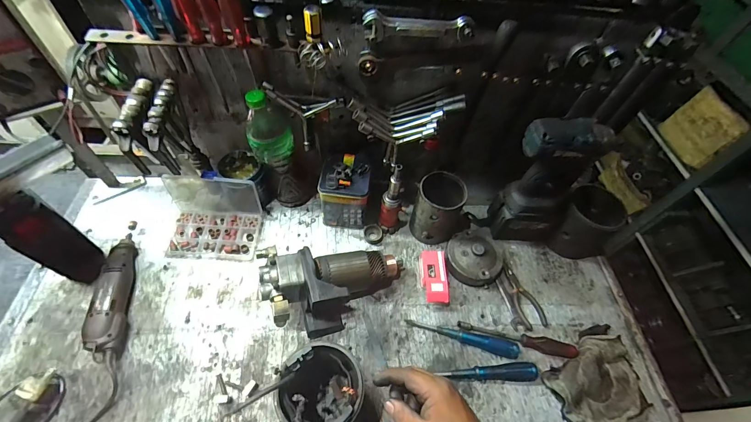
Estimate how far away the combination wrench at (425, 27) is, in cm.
47.8
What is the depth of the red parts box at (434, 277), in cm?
64.3
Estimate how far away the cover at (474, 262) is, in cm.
66.8
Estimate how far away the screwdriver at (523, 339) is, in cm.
59.6
